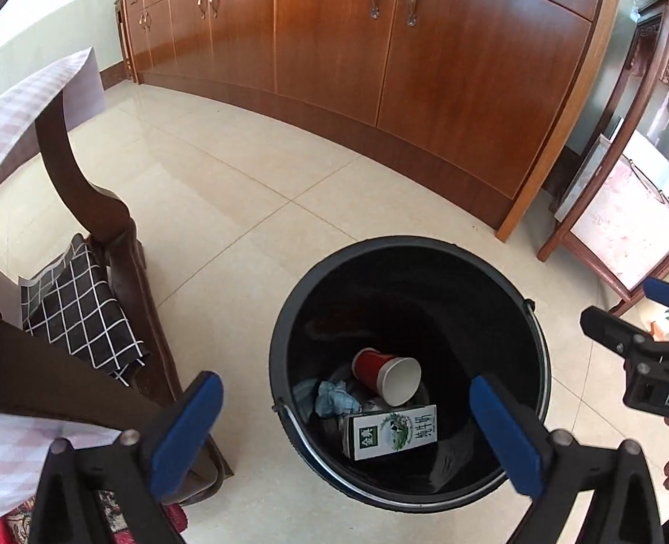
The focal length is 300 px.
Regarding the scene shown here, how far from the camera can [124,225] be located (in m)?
0.458

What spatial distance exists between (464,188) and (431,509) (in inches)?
26.25

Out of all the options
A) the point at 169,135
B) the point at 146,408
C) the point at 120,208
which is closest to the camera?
the point at 146,408

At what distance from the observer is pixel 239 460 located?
349 mm

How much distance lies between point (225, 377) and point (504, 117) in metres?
0.697

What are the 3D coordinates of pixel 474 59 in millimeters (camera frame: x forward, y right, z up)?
(416, 264, 419)

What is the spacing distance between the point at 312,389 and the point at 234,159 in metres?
0.668

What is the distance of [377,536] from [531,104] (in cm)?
77.0

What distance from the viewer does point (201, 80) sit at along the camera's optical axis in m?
1.006

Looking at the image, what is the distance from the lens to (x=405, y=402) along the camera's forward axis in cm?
39.1

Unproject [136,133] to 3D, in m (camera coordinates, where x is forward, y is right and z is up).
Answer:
(0.915, -0.812, 0.581)

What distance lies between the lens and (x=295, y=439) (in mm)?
170

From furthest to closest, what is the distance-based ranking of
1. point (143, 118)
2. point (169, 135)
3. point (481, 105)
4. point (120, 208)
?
point (143, 118) > point (169, 135) > point (481, 105) > point (120, 208)

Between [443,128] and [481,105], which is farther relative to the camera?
[443,128]

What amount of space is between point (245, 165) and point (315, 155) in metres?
0.195

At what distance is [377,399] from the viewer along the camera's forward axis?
0.379m

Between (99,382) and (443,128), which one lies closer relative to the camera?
(99,382)

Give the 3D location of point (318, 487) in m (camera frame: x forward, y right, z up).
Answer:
(0.335, -0.026, -0.301)

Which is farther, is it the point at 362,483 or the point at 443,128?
the point at 443,128

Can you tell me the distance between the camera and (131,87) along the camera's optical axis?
1405 millimetres

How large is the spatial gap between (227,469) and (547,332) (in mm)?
646

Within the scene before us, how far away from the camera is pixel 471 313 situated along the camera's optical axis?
12.04 inches

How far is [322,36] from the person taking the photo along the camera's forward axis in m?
0.577
